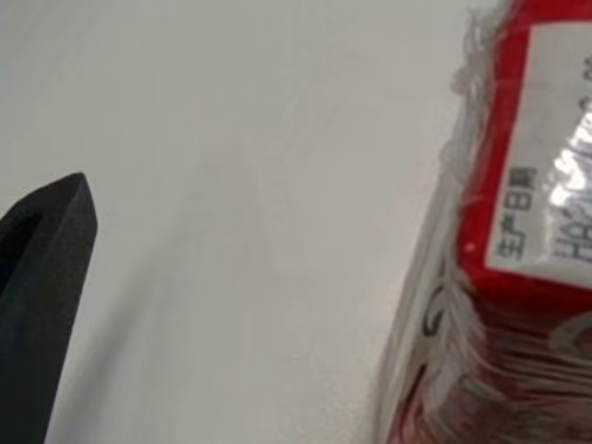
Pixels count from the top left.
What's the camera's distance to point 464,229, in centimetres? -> approx. 7 centimetres
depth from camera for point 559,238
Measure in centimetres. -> approx. 7 centimetres
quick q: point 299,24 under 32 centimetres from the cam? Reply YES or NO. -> YES
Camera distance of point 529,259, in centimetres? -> approx. 7 centimetres
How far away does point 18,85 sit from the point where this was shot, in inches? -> approx. 8 inches
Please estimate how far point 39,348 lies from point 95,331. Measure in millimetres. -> approx. 64 millimetres
